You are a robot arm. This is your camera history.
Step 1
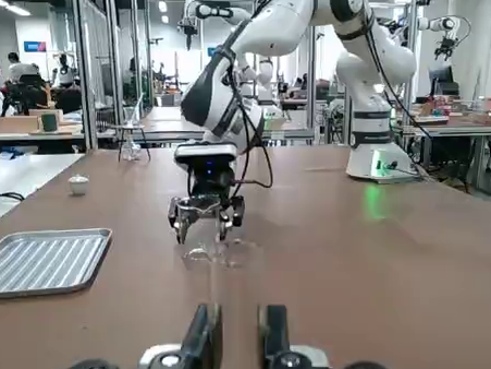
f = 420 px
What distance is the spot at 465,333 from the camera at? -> 50.1 cm
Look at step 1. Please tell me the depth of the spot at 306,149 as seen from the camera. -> 184.7 cm
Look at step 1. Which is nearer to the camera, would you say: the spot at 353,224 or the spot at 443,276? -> the spot at 443,276
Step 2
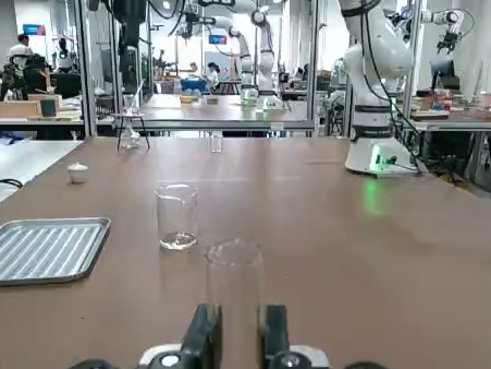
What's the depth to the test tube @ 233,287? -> 13.5 cm
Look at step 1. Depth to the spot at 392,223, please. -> 89.8 cm
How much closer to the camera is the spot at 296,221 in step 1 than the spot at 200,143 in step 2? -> 85.4 cm
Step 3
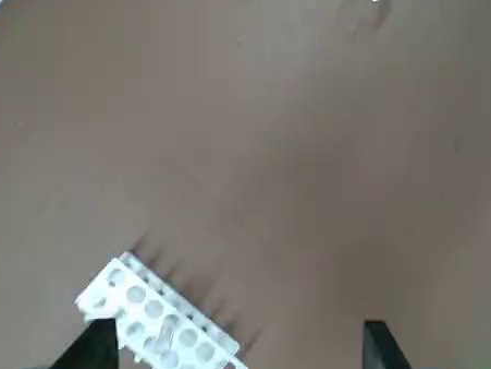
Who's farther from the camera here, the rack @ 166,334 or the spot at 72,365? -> the rack @ 166,334
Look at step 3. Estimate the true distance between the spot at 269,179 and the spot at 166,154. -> 15.9 cm
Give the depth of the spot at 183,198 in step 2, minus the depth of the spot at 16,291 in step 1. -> 13.8 cm
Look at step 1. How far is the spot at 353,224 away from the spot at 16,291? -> 62.7 cm
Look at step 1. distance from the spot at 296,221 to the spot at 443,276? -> 34.1 cm
